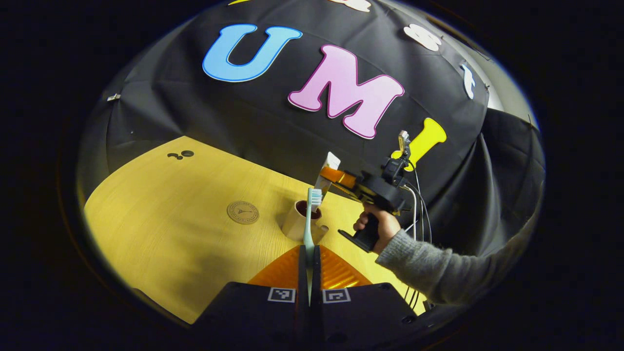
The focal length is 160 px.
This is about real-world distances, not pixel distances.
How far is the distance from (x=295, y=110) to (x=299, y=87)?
0.093 meters

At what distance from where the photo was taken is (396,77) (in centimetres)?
40.0

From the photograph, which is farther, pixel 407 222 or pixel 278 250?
pixel 407 222

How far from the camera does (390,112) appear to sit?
0.493m

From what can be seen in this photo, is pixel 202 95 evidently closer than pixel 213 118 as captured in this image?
Yes

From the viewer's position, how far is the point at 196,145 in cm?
57.2

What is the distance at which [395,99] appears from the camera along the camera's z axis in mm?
457

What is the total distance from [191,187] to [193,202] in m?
0.071

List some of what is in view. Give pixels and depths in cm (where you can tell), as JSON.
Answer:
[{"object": "round brown coaster", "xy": [243, 213], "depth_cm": 41.0}, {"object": "grey knitted sleeve", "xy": [429, 268]}, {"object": "white toothpaste tube", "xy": [332, 160]}, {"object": "pale teal plastic toothbrush", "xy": [309, 229]}, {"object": "light wooden table", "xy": [161, 233]}]

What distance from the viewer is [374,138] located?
22.23 inches

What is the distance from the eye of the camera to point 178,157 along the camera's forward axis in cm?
43.8

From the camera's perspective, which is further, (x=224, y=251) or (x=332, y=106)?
(x=332, y=106)

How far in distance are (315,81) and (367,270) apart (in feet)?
2.353

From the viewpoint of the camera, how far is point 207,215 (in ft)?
1.089

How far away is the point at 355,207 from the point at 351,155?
304 mm

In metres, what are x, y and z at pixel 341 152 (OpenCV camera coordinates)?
(0.117, -0.118, 0.610)

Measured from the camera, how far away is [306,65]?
37.7 cm

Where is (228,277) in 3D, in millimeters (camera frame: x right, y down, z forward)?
(-172, 232, 228)
